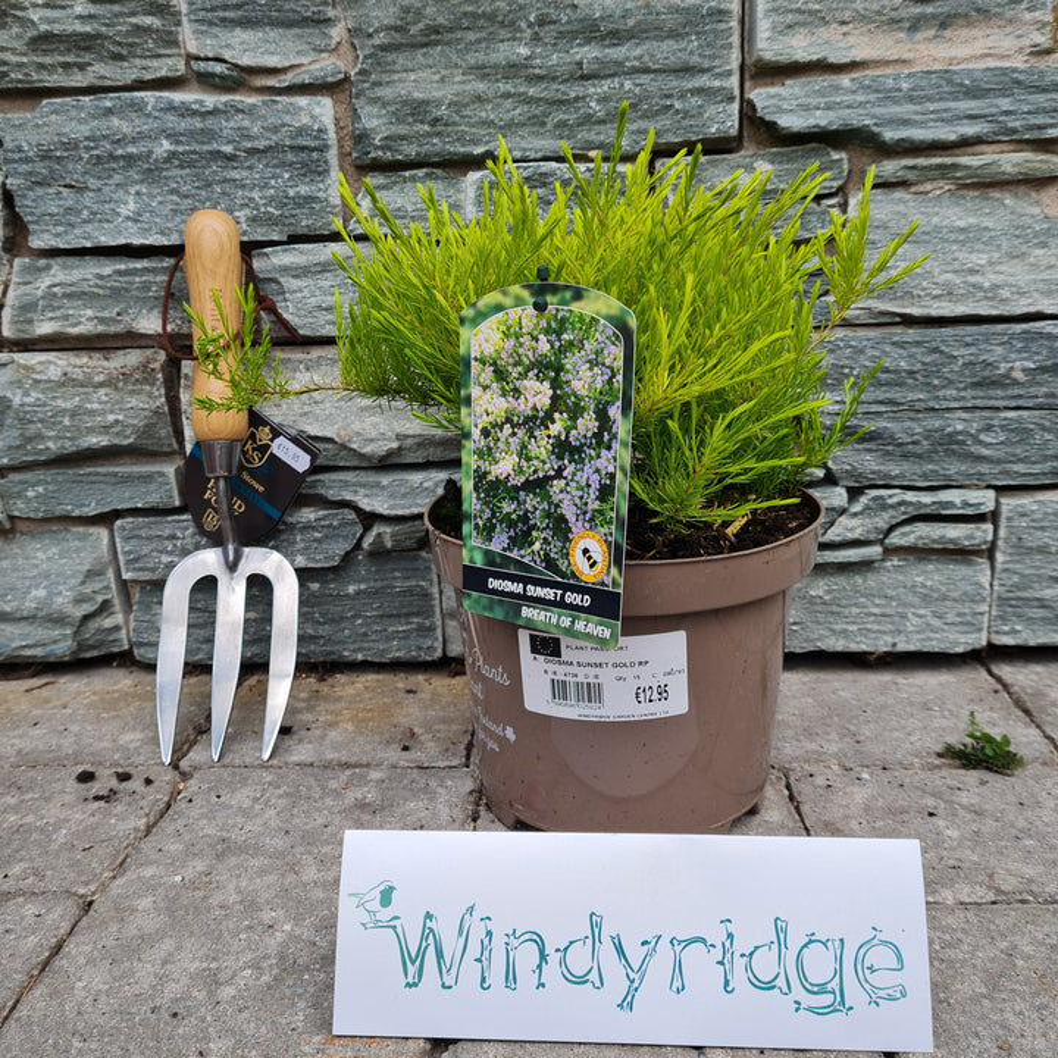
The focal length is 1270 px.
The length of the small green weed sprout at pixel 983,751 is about 1.8 in.
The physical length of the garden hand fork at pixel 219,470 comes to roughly 12.7 in.
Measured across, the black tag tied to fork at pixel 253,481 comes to 2.8 in.
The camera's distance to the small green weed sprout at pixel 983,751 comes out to 27.8 in.
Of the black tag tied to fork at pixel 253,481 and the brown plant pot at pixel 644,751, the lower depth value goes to the brown plant pot.
